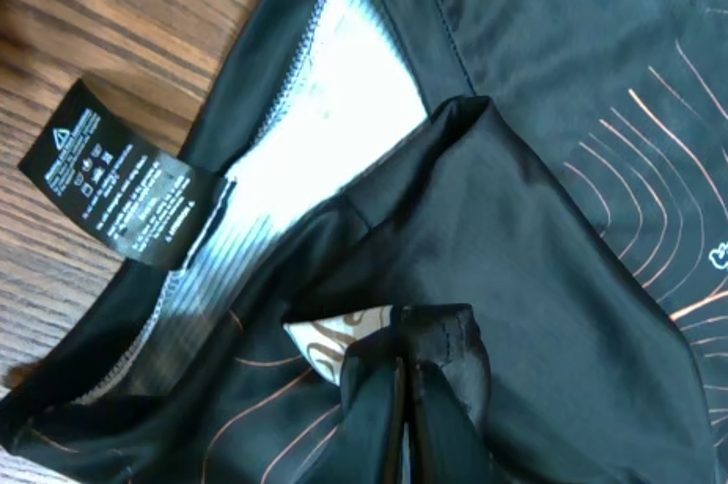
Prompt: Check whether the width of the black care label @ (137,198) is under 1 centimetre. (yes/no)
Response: No.

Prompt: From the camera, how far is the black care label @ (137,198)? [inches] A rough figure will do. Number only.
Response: 5

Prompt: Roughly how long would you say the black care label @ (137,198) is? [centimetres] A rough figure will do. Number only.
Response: 5

